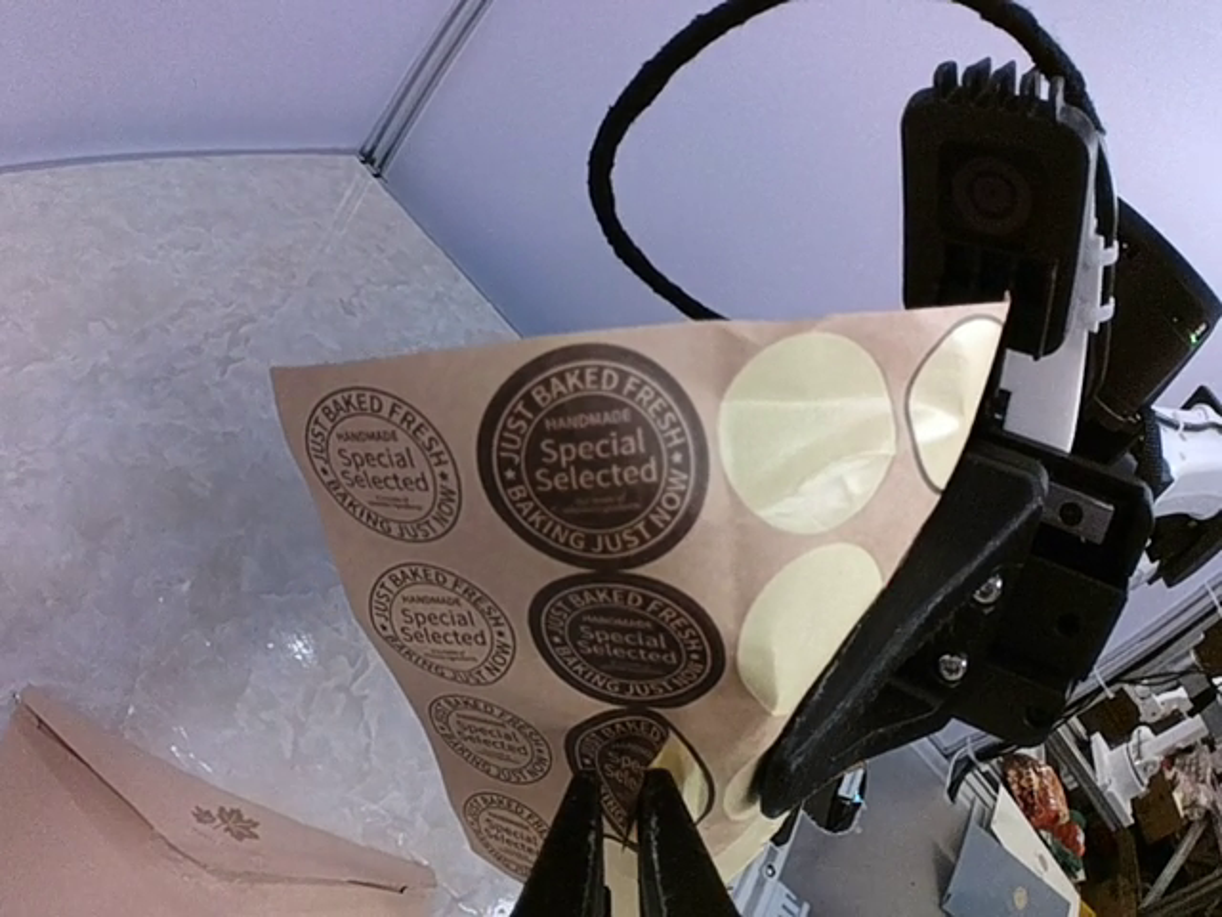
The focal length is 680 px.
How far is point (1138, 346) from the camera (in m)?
0.164
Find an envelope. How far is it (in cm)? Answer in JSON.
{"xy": [107, 831], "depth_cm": 20.4}
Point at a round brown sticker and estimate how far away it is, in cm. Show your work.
Pixel: (592, 438)
Edges: (480, 456), (707, 456)
Size in the image = 707 − 480 = 227 px
Actual size ≈ 2.7 cm
Distance = focal length × actual size ÷ size in the image = 680 × 2.7 ÷ 227 = 8.1 cm
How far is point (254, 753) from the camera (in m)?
0.278
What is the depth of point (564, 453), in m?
0.077
